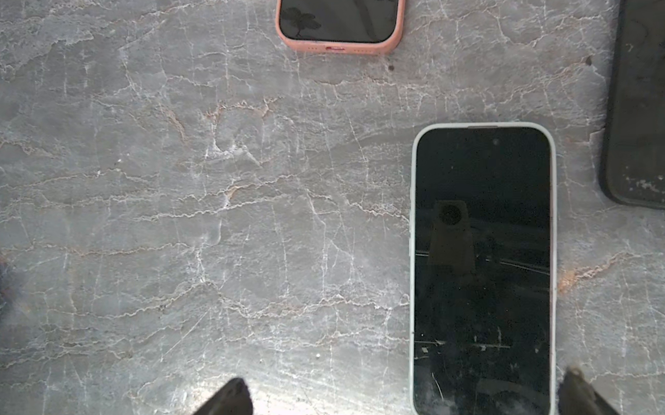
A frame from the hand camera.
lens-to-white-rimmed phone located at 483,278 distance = 17.3 cm
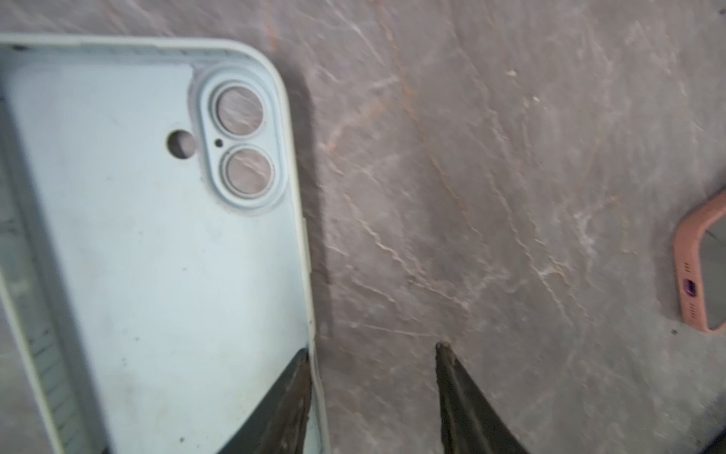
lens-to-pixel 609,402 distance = 15.7 cm
